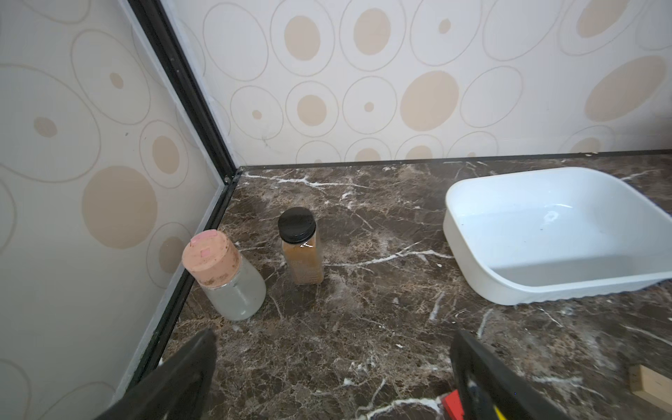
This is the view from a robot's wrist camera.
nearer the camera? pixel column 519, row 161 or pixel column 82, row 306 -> pixel column 82, row 306
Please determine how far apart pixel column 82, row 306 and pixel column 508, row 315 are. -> approximately 49.8cm
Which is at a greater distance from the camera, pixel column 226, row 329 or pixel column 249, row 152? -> pixel column 249, row 152
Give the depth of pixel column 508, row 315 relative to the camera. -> approximately 28.5cm
